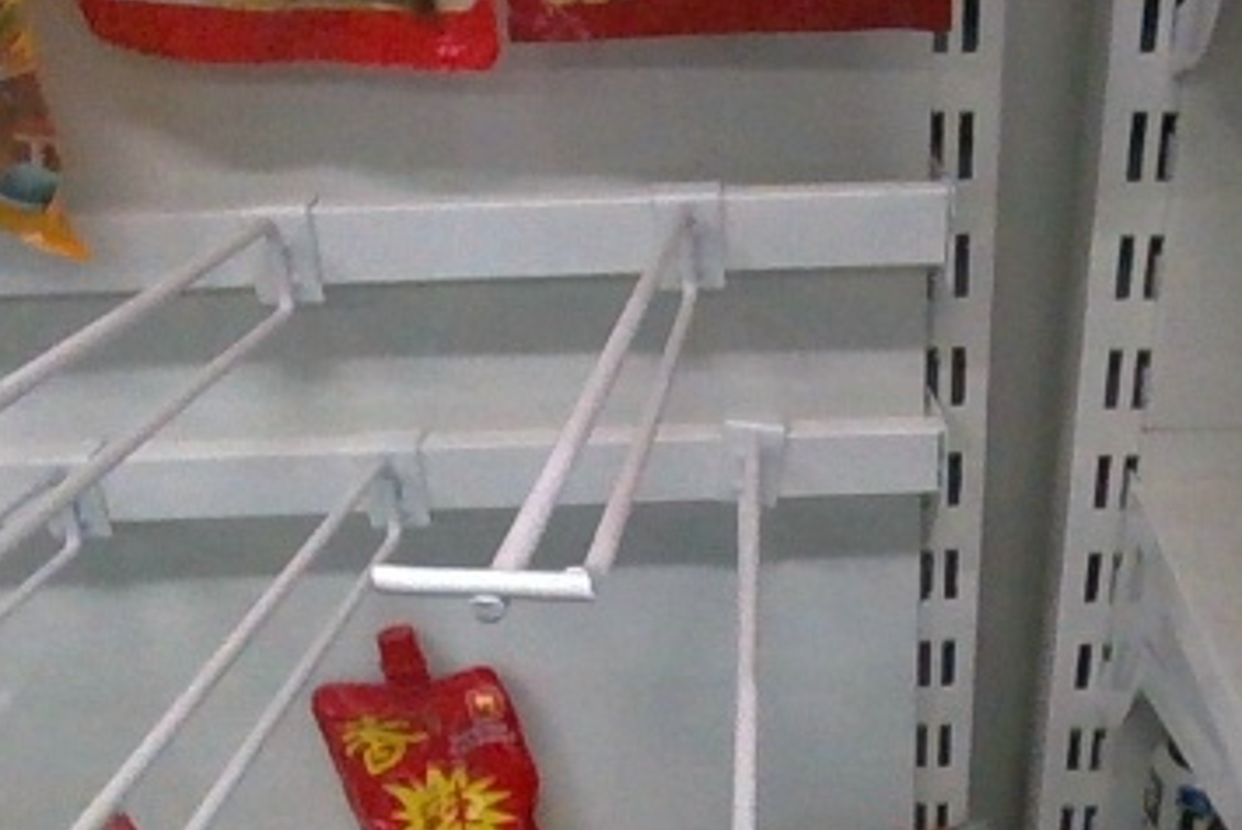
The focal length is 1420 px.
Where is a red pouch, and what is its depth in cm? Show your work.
Pixel: (435, 765)
Endpoints: (363, 823), (534, 760)
Apparent span = √((534 − 363)² + (823 − 760)²) = 182 px
Real span ≈ 8.8 cm
Distance from the camera = focal length × real span ÷ apparent span = 1420 × 8.8 ÷ 182 = 68.7 cm
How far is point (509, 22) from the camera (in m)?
0.479
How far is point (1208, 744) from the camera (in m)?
0.497
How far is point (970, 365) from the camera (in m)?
0.612
